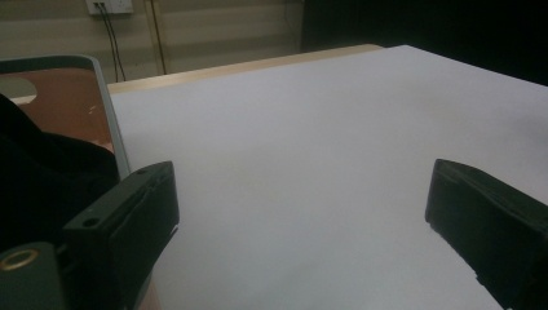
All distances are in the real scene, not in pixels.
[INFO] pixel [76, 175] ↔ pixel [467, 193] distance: 213 mm
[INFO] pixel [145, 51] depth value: 1380 mm
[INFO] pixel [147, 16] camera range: 1312 mm
